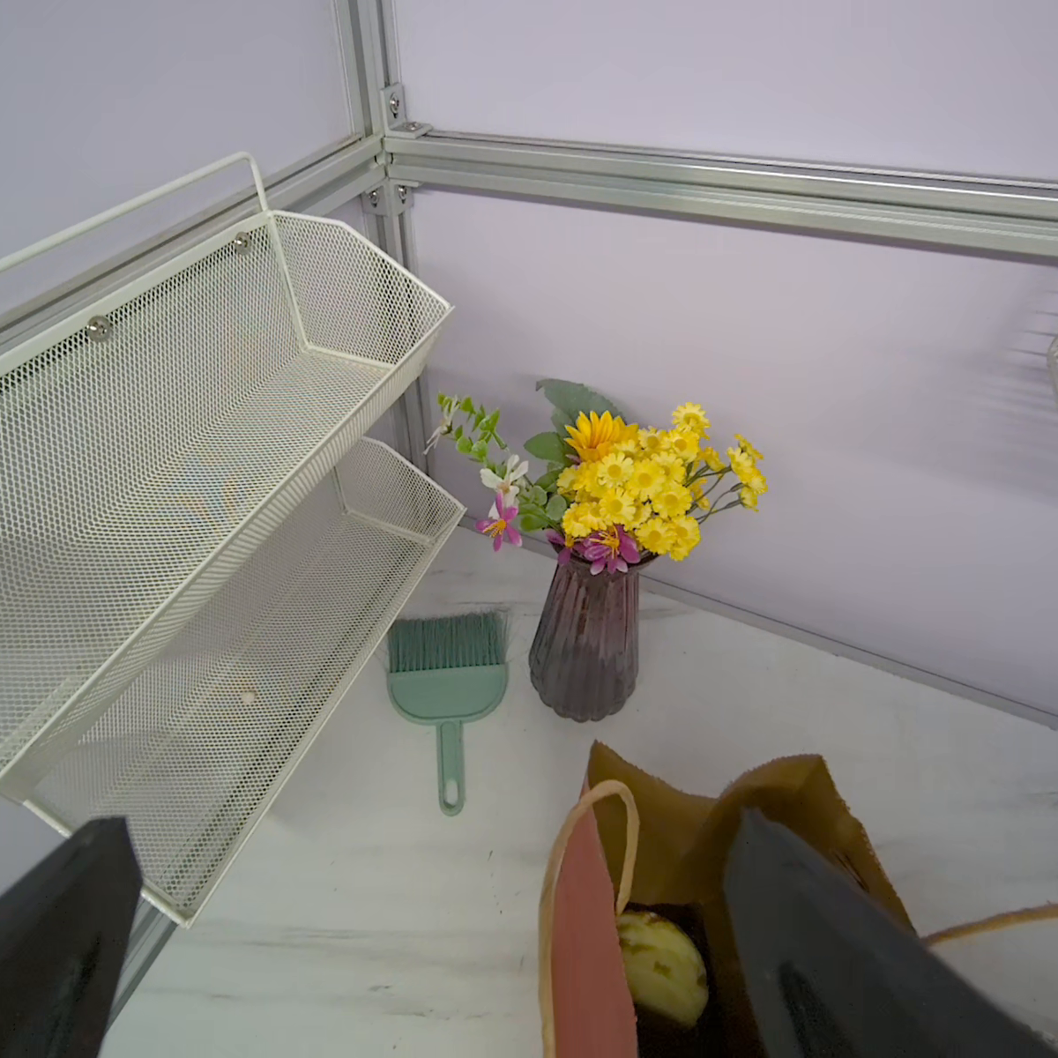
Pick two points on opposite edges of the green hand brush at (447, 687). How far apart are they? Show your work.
Actual size ≈ 18.7 cm
Opposite edges: (445, 617), (453, 814)
Apparent size = √((453 - 445)² + (814 - 617)²) = 197 px
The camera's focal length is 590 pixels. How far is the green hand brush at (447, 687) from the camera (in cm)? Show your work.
Depth = focal length × actual size / apparent size = 590 × 18.7 / 197 = 56.0 cm
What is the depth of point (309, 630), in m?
0.51
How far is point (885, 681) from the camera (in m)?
0.57
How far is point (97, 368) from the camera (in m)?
0.33
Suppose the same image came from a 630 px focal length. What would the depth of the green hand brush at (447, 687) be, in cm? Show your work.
Depth = focal length × actual size / apparent size = 630 × 18.7 / 197 = 59.8 cm
